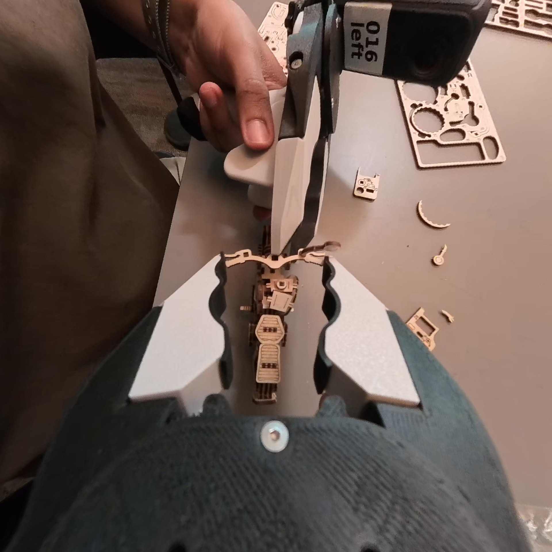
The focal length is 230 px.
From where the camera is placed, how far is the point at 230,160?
0.495 ft

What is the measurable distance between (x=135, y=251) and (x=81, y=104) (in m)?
0.106

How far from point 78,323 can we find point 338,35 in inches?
10.67

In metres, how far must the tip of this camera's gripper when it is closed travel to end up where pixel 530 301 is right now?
0.233

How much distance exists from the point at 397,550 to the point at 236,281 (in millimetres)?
182

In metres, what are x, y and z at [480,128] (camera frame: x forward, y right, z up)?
(0.243, 0.215, 0.155)

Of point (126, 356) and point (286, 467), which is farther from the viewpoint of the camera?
point (126, 356)

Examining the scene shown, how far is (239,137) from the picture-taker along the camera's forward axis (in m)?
0.173

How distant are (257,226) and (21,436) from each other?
0.231 m

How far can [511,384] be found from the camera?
7.41 inches

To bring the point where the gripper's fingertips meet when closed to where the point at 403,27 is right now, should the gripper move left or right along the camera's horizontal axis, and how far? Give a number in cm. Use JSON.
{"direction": "right", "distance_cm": 7.7}

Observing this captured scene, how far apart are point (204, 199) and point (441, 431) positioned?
0.752 ft

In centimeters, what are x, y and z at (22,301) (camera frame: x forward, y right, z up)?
(14.4, -15.7, -1.6)

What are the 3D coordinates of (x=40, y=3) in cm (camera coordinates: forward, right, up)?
(13.4, -13.6, 15.8)

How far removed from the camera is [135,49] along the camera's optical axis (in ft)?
0.824

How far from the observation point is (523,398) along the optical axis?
0.186 meters

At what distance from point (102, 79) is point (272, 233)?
1.671 meters

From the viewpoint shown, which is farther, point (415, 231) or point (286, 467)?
point (415, 231)

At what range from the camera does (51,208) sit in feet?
0.490

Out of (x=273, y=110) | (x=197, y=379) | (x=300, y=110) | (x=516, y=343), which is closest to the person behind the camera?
(x=197, y=379)

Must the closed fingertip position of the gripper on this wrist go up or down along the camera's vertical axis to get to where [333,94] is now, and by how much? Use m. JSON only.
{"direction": "up", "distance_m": 0.111}

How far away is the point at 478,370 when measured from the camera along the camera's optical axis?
0.191 metres

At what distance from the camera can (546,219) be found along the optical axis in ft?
0.732

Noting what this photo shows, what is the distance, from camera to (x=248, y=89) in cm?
13.4

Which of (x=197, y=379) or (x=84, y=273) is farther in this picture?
(x=84, y=273)

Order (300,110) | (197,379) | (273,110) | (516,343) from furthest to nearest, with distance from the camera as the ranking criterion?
(516,343) → (273,110) → (300,110) → (197,379)

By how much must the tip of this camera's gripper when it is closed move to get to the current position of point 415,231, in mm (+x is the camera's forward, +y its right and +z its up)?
(66, 132, 27)
